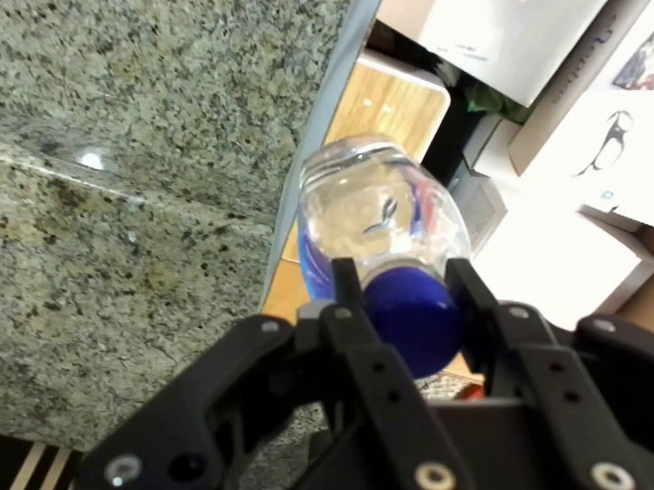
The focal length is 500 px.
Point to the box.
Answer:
(311,129)

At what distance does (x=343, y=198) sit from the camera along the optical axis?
19.7 centimetres

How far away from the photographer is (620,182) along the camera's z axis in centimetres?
38.4

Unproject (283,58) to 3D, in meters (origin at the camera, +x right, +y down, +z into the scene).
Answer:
(-0.049, -0.206, 0.549)

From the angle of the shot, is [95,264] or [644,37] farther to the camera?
[95,264]

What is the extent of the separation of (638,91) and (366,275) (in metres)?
0.293

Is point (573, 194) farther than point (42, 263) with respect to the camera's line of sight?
No

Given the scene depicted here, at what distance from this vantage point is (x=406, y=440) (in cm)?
7.7

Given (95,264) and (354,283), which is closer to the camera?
(354,283)

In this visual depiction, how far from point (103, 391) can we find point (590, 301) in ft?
2.032

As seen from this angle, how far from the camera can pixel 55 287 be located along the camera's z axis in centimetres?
58.4

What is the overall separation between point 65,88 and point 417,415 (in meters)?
0.614

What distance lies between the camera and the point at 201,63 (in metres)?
0.552

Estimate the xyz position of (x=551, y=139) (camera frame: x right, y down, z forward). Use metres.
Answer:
(0.164, -0.078, 0.371)

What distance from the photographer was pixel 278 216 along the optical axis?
566mm

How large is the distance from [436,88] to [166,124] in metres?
0.338

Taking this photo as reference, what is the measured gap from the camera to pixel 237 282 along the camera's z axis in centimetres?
58.0

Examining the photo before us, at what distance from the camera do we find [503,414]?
0.095 metres
